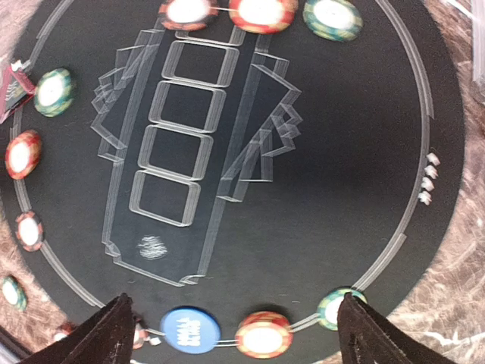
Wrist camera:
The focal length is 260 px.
Need the left-right offset of the blue chip at (190, 330) wrt the fingertips. Answer in cm. Count right as positive.
-4
Is the red chip at (263, 335) inside 7 cm of the manipulator's finger tips? Answer yes or no.
No.
Along the approach axis, how far is the blue chip at (190, 330) ahead of the jaws in cm?
6
up/down in my cam frame to face the blue chip at (190, 330)
down
